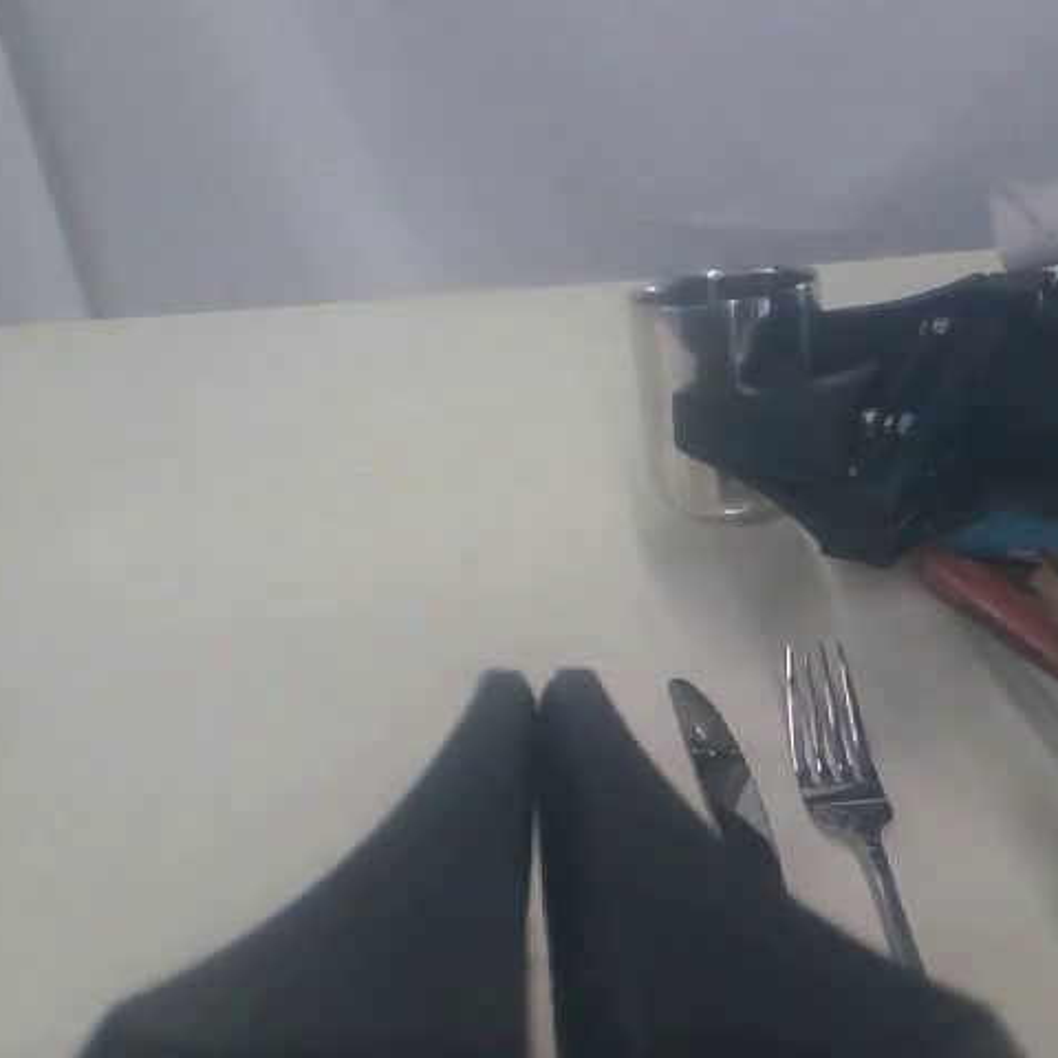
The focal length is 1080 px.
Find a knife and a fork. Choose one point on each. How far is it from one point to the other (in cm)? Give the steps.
Knife: pixel (721, 770), depth: about 35.0 cm
Fork: pixel (845, 799), depth: about 33.8 cm
Difference across the image: about 3.6 cm
Depth difference = 35.0 - 33.8 = 1.2 cm
Distance = sqrt(difference across the image^2 + depth difference^2) = sqrt(3.6^2 + 1.2^2) = 3.8 cm
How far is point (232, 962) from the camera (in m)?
0.06
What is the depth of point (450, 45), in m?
0.72
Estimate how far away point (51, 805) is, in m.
0.35
